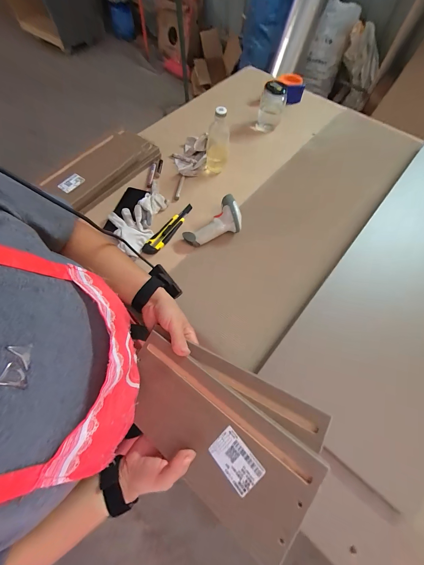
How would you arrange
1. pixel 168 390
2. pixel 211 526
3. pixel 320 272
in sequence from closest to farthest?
pixel 168 390, pixel 320 272, pixel 211 526

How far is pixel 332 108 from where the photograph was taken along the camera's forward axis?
2.909 ft

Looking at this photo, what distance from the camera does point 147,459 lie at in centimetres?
32.6

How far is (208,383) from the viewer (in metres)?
0.33

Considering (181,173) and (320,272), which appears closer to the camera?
(320,272)

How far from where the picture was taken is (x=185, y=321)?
1.312 feet

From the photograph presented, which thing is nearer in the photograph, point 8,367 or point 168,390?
point 8,367

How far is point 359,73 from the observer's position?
190.6 centimetres

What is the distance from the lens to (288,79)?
87.8 centimetres

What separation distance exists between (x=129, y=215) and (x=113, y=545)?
4.231 ft

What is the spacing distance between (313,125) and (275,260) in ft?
1.89

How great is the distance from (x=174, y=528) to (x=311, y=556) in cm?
55.2

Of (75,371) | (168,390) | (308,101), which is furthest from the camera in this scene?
(308,101)

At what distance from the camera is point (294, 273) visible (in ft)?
1.99

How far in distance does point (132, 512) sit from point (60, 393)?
123.2cm

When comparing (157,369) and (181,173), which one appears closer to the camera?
(157,369)

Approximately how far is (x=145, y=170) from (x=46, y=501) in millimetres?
748

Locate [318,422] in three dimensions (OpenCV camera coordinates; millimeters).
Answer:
(124, 164, 282)

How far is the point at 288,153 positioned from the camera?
2.706ft

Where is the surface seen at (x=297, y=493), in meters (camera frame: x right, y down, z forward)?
(0.091, 0.223, 0.256)

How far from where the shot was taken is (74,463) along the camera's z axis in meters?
0.24

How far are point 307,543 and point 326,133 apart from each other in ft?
5.12

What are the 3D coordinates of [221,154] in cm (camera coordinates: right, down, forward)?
(2.8, -38.2, 71.9)
